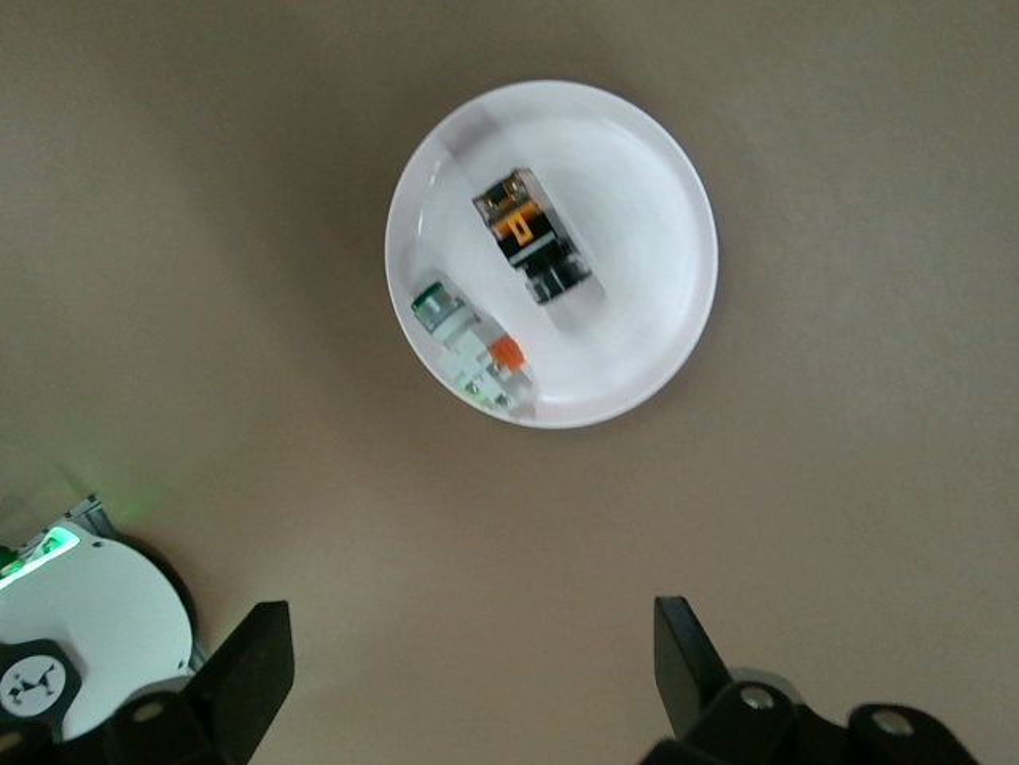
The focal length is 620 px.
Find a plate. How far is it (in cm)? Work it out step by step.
Location: (602, 346)
Endpoints: (551, 82), (551, 427)
Size in pixels = 427 - 82 = 345 px
Real size: about 18.5 cm
Distance from the camera = focal length * real size / size in pixels = 620 * 18.5 / 345 = 33.2 cm
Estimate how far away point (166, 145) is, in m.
0.40
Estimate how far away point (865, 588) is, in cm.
35.0
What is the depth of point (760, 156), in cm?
30.4
